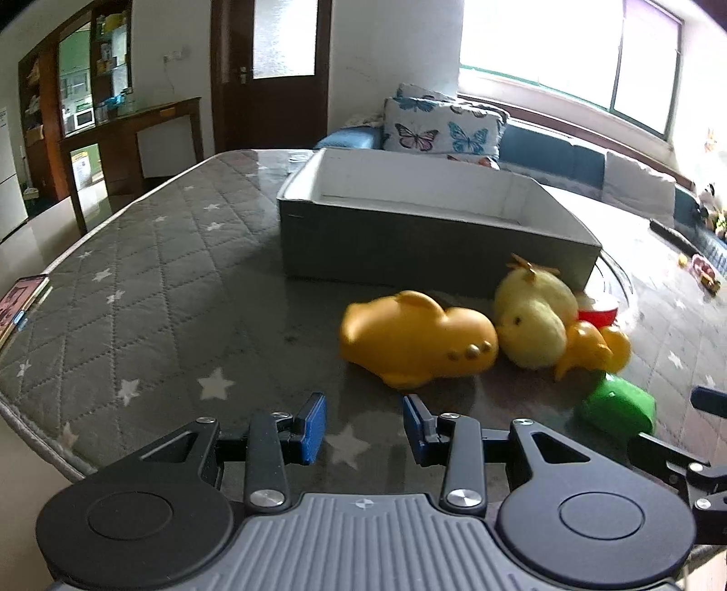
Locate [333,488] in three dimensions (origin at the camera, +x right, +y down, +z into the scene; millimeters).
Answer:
(-17, 86, 158)

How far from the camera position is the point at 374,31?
1.482 meters

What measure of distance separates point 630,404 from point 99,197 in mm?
3883

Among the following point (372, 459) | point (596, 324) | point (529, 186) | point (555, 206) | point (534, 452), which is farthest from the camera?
point (529, 186)

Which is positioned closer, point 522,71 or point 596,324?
point 596,324

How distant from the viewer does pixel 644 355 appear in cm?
24.2

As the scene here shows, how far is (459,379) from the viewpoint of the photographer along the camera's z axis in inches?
8.56

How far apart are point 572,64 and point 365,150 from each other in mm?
2890

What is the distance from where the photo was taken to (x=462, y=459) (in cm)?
7.8

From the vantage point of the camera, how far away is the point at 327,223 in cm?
24.7

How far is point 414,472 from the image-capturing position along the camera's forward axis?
167 millimetres

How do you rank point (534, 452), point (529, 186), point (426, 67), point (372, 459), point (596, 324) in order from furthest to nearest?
1. point (426, 67)
2. point (529, 186)
3. point (596, 324)
4. point (372, 459)
5. point (534, 452)

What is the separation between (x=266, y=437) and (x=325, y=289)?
203 millimetres

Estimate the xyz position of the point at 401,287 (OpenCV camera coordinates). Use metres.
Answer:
(0.030, -0.028, 0.288)

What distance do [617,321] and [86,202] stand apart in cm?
394.5

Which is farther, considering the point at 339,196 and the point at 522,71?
the point at 522,71

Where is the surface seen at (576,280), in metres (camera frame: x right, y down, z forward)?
(0.194, -0.036, 0.268)

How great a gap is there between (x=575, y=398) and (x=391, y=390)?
0.135 metres

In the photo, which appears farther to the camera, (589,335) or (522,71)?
(522,71)

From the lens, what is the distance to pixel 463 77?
2028 mm

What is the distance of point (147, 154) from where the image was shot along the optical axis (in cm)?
212.0

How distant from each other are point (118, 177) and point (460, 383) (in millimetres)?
3259

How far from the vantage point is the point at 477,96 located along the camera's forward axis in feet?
6.832
